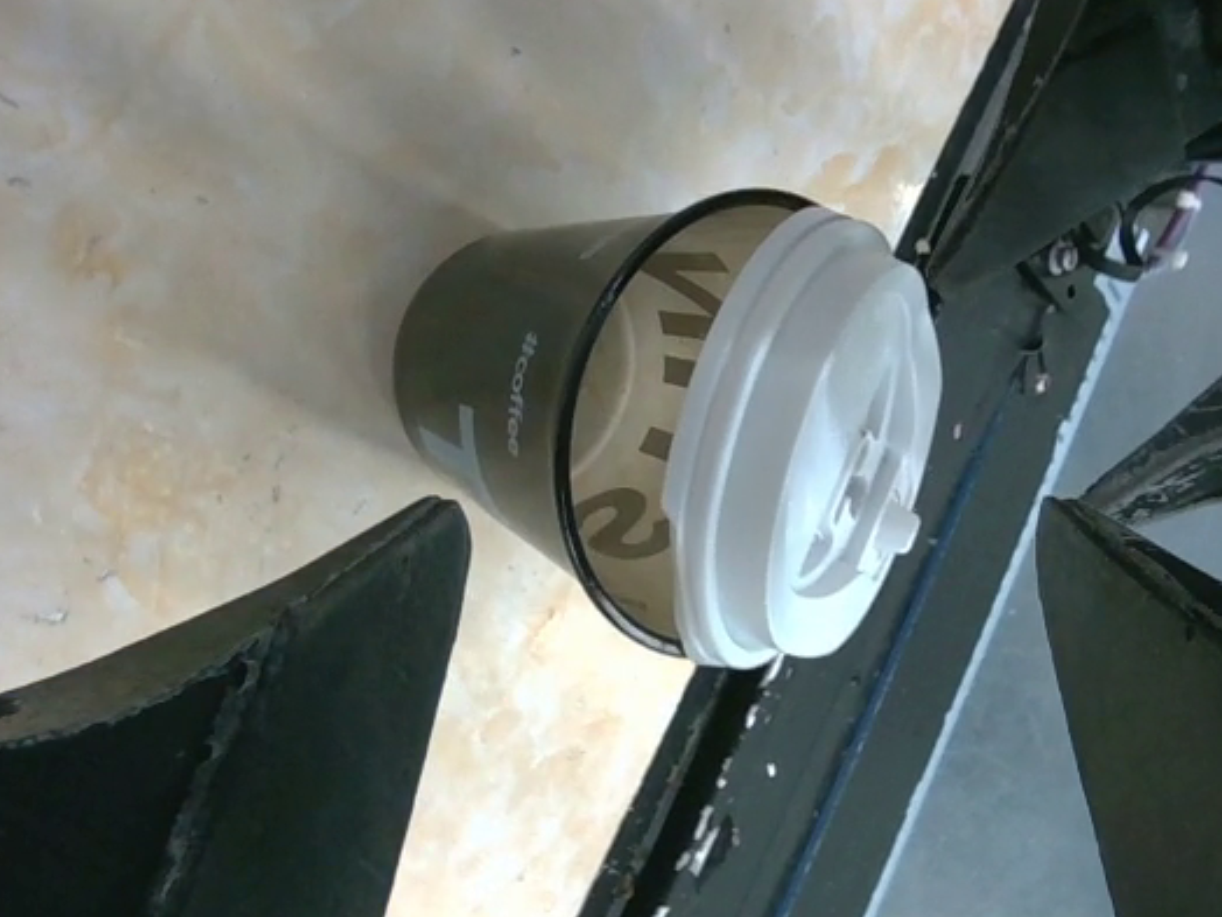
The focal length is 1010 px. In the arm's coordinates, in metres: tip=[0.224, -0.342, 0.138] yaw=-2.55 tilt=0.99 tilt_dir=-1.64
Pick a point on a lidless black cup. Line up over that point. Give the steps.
Lidless black cup: pixel (556, 323)
Going straight down, the gripper lands at: (661, 503)
Gap right in the picture ~ -0.004 m
Gap up in the picture ~ 0.028 m
Picture right, in the arm's axes = (cos(yaw), sin(yaw)) = (cos(-2.55), sin(-2.55)) = (-0.830, -0.558)
Picture up, in the arm's axes = (-sin(yaw), cos(yaw)) = (0.558, -0.830)
Move = gap right * picture right + gap up * picture up = -0.004 * (-0.830, -0.558) + 0.028 * (0.558, -0.830) = (0.019, -0.021) m
Target = tip + move = (0.224, -0.342) + (0.019, -0.021) = (0.243, -0.363) m
Distance to move = sqrt(0.019**2 + (-0.021)**2) = 0.028 m
Lined up to begin with (within 0.02 m)? 0.028 >= 0.02, so no
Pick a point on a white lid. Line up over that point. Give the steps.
White lid: pixel (810, 404)
Going straight down, the gripper lands at: (661, 503)
Gap right in the picture ~ 0.021 m
Gap up in the picture ~ 0.015 m
Picture right, in the arm's axes = (cos(yaw), sin(yaw)) = (cos(-2.55), sin(-2.55)) = (-0.830, -0.558)
Picture up, in the arm's axes = (-sin(yaw), cos(yaw)) = (0.558, -0.830)
Move = gap right * picture right + gap up * picture up = 0.021 * (-0.830, -0.558) + 0.015 * (0.558, -0.830) = (-0.009, -0.024) m
Target = tip + move = (0.224, -0.342) + (-0.009, -0.024) = (0.215, -0.366) m
Distance to move = sqrt((-0.009)**2 + (-0.024)**2) = 0.026 m
Lined up to begin with (within 0.02 m)? 0.026 >= 0.02, so no
